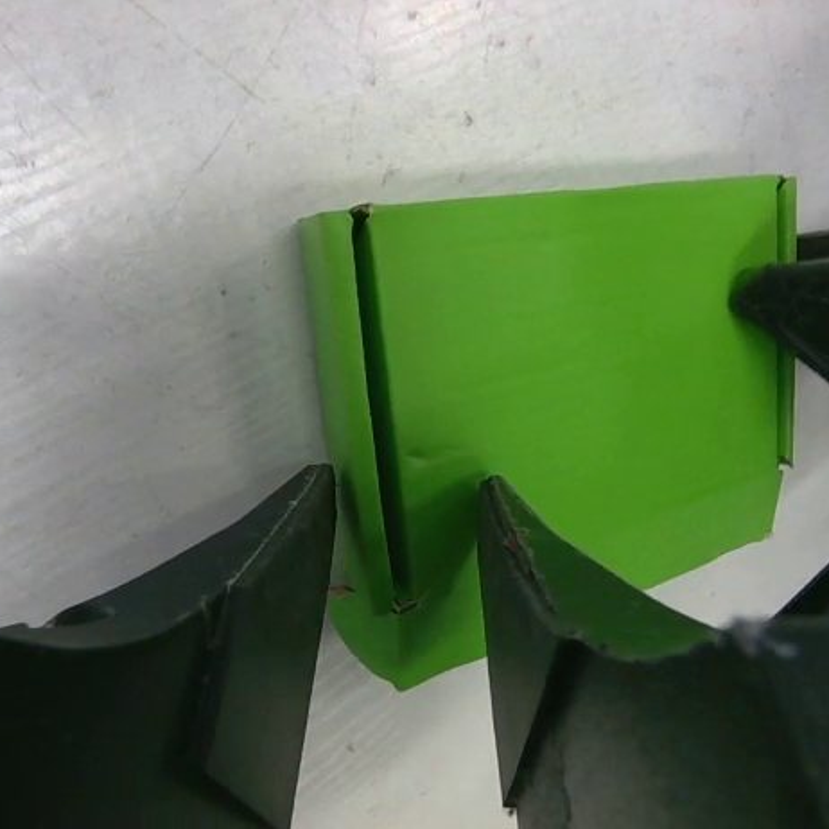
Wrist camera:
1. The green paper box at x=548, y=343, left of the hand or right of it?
Right
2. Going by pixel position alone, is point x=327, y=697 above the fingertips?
No
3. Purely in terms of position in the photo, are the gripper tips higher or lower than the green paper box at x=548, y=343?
Lower
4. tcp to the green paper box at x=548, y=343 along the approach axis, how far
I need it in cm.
About 2.7 cm
